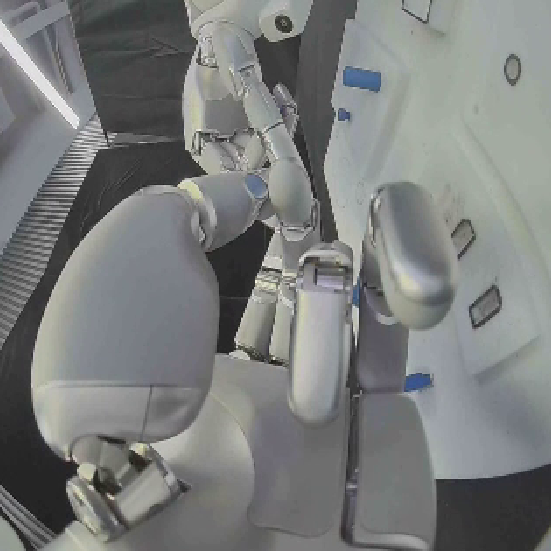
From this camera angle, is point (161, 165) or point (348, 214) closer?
point (348, 214)

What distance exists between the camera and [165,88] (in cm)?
91.5

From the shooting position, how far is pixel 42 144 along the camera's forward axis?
1.293 meters

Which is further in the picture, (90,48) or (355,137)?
(90,48)

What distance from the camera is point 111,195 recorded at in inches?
39.55

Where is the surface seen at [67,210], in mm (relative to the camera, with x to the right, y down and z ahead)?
(-1230, -265, 1023)

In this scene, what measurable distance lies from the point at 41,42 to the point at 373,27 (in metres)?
3.078

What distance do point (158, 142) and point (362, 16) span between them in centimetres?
131.0

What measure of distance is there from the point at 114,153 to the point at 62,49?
5.708 ft

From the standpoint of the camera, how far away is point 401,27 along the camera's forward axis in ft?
0.527

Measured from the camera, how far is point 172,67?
83.1 centimetres

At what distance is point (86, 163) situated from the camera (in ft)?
3.892

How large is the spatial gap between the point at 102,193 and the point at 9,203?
1120 millimetres

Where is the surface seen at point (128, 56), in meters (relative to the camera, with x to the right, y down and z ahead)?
(-0.667, -0.818, 0.757)

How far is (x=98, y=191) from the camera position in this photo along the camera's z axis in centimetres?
101.6

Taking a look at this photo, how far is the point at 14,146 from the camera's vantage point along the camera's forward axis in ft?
3.880

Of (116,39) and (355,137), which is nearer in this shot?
(355,137)

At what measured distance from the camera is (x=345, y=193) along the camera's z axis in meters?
0.333

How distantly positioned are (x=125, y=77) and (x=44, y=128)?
5.338ft

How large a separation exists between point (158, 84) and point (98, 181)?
1.928ft

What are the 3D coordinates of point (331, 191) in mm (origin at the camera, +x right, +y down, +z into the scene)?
(96, -109, 386)

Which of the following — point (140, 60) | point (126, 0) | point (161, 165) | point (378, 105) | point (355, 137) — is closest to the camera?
point (378, 105)

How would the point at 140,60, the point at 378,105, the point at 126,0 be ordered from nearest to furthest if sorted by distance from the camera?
the point at 378,105
the point at 126,0
the point at 140,60
